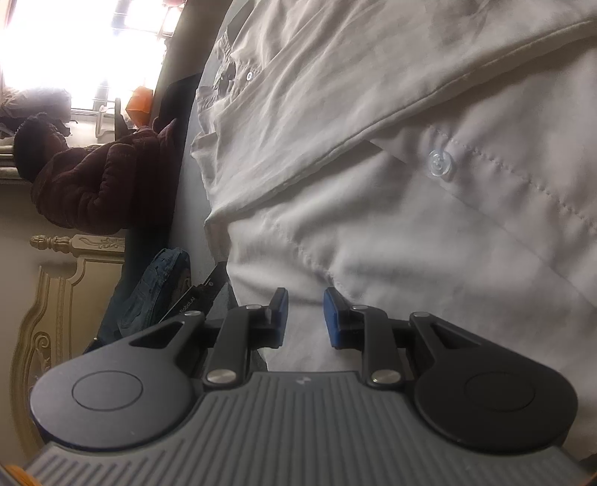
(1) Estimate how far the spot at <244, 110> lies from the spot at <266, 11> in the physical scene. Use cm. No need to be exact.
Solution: I get 15 cm.
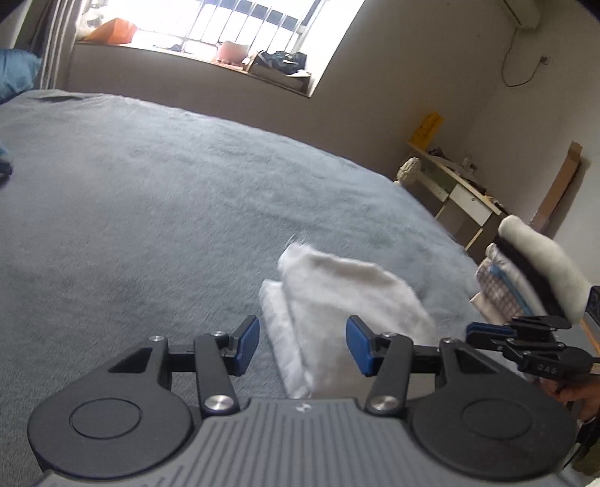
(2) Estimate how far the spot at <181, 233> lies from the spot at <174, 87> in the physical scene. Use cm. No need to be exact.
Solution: I get 135 cm.
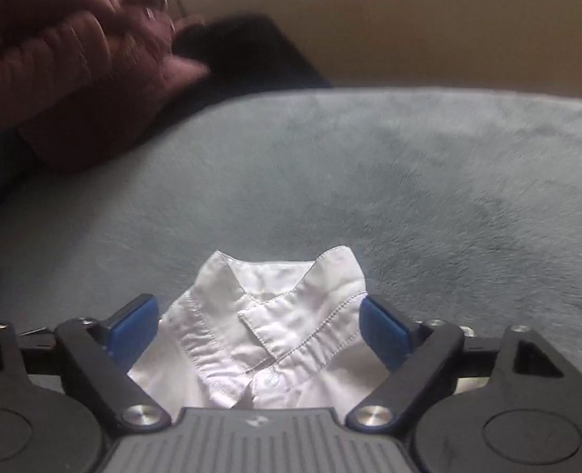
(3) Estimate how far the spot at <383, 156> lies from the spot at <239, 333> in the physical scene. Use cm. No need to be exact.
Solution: I get 25 cm.
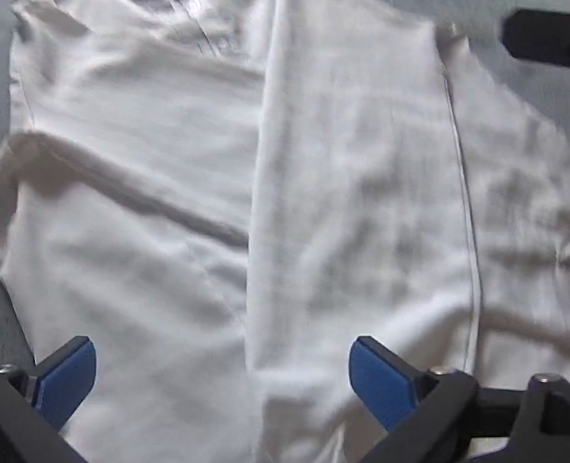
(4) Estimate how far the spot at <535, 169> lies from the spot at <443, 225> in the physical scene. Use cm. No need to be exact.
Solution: I get 12 cm.
